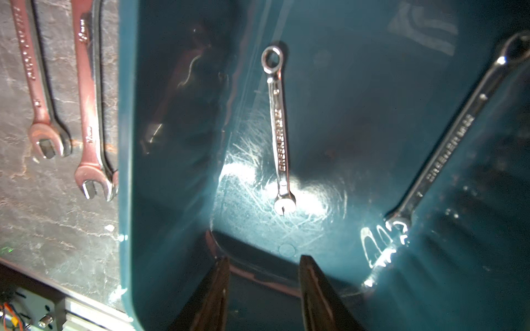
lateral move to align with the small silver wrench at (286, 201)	Right by 0.6 inches
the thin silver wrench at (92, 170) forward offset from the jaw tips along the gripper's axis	2.8 inches
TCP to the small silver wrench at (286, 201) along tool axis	1.7 inches
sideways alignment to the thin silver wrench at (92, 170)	Left by 5.5 inches
